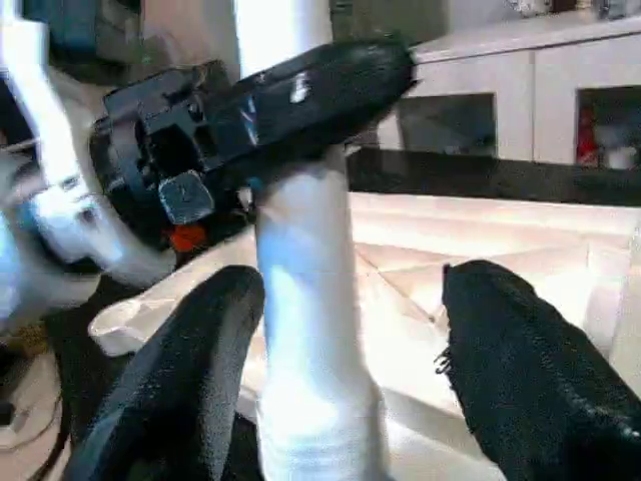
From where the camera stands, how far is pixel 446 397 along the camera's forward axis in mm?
283

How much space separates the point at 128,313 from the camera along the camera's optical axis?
1.562ft

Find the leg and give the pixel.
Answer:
[305,300]

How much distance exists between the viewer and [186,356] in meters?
0.066

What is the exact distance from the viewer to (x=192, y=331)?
0.072 m

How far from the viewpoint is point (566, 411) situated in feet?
0.191

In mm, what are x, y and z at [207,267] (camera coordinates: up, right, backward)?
(-30, -147, -529)

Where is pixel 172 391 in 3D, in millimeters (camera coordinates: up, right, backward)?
(-22, -22, -59)

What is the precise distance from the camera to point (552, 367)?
0.063 meters

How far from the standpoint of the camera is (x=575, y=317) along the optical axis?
1.168ft

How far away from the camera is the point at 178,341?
2.74 inches
